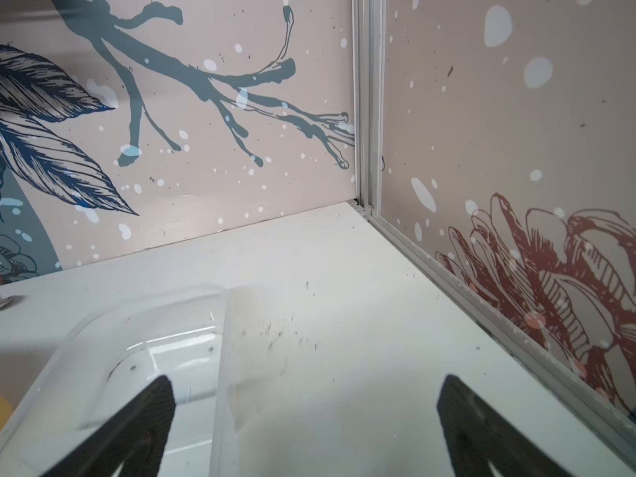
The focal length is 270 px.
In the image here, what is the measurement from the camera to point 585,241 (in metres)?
0.243

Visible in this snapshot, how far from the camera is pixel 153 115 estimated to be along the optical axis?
1.384 ft

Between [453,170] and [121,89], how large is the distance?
1.643 feet

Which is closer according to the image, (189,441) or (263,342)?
(189,441)

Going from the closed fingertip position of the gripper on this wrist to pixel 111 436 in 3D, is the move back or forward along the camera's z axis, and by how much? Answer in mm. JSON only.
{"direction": "back", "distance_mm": 30}

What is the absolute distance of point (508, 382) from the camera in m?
0.223

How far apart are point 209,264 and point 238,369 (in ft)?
0.600

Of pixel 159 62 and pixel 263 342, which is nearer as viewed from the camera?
pixel 263 342

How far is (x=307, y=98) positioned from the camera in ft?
1.616

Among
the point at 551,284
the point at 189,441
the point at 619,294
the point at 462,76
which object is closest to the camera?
the point at 189,441

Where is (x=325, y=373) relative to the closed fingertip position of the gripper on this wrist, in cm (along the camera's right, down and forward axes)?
(1.1, 6.2, 14.3)

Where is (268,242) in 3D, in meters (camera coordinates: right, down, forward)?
(-0.079, 0.006, 0.425)

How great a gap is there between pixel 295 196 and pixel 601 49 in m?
0.428

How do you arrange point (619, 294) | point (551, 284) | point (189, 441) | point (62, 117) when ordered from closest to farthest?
point (189, 441) < point (619, 294) < point (551, 284) < point (62, 117)

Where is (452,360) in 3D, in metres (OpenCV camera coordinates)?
(0.117, 0.099, 0.242)

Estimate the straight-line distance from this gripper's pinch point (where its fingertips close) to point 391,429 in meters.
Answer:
0.144

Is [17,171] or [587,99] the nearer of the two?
[587,99]

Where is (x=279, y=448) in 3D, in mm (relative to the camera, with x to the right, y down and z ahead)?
(-28, 142, 193)

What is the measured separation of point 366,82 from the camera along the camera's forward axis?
1.520 ft

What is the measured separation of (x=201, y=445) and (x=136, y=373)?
4.10 inches

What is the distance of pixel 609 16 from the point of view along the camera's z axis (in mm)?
195

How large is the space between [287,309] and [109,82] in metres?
0.417

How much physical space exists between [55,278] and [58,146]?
0.191m

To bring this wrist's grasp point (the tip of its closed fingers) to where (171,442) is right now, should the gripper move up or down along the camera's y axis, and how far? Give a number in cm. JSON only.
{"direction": "down", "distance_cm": 9.5}

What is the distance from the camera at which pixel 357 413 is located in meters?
0.210

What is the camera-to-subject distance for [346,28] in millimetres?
461

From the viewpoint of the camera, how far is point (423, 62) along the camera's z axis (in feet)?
1.187
